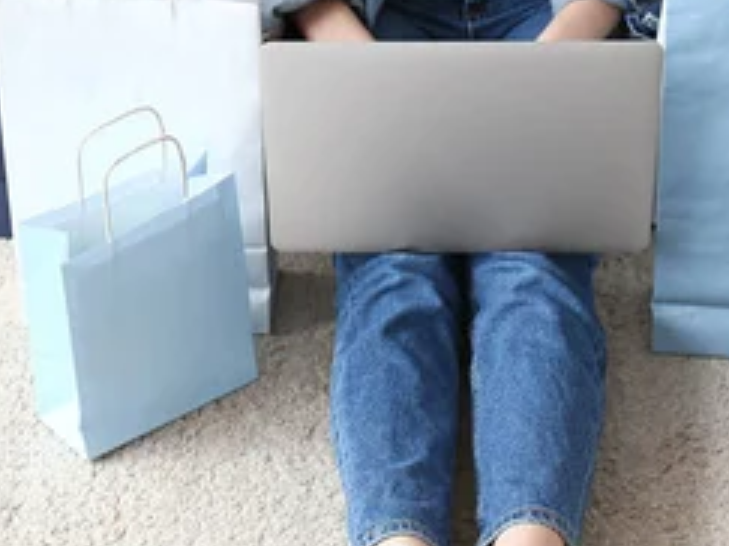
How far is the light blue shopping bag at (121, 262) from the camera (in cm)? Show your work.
Edges: (115, 115), (151, 433)
Physical size ≈ 26.2 cm
Size in the image = √((151 - 115)² + (433 - 115)²) = 320 px
Focal length ≈ 2030 px
Distance = focal length × physical size / size in the image = 2030 × 26.2 / 320 = 166.2 cm
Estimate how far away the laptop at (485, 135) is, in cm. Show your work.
Edges: (263, 147), (657, 147)
Physical size ≈ 32.3 cm
Size in the image = 657 - 263 = 394 px
Distance = focal length × physical size / size in the image = 2030 × 32.3 / 394 = 166.4 cm
